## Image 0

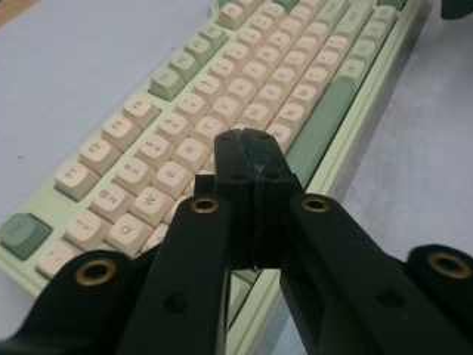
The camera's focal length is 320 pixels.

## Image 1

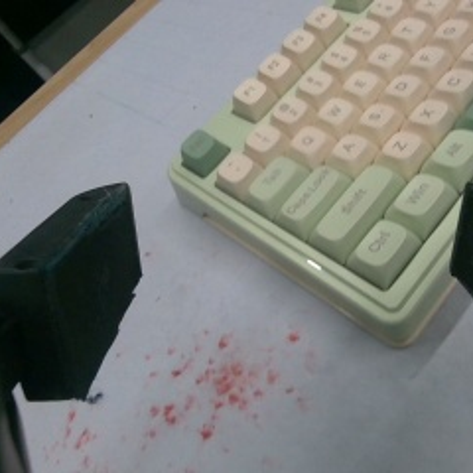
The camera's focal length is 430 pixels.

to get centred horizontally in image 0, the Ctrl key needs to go right.
